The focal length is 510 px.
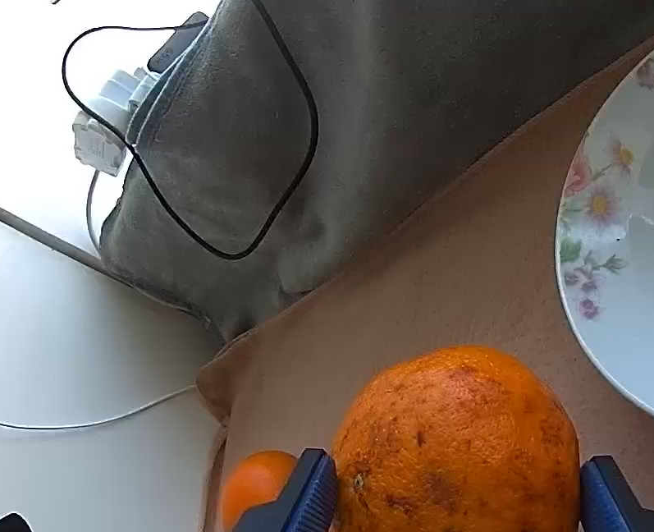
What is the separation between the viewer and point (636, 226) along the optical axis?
161mm

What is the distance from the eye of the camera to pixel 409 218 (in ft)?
1.073

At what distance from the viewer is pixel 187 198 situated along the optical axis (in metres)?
0.355

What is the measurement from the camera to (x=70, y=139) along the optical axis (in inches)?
21.66

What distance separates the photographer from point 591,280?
0.518ft

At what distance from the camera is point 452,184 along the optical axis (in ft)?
0.978

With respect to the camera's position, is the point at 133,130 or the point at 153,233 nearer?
the point at 133,130

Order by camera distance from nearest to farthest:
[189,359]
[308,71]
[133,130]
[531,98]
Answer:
[531,98]
[308,71]
[133,130]
[189,359]

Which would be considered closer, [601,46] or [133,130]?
[601,46]

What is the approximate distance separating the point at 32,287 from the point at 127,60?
0.373 m

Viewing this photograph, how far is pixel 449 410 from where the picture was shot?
0.107 metres

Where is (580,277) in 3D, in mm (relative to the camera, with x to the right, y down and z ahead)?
(88, 2, 161)

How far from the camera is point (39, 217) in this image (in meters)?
0.488

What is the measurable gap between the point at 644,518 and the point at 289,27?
26.2 centimetres

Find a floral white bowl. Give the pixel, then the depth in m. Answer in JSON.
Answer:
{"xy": [622, 326], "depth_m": 0.139}

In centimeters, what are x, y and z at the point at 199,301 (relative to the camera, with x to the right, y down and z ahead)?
(-13.0, 3.3, 50.3)

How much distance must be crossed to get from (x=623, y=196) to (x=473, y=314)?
0.101 m

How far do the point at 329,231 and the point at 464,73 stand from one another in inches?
6.15
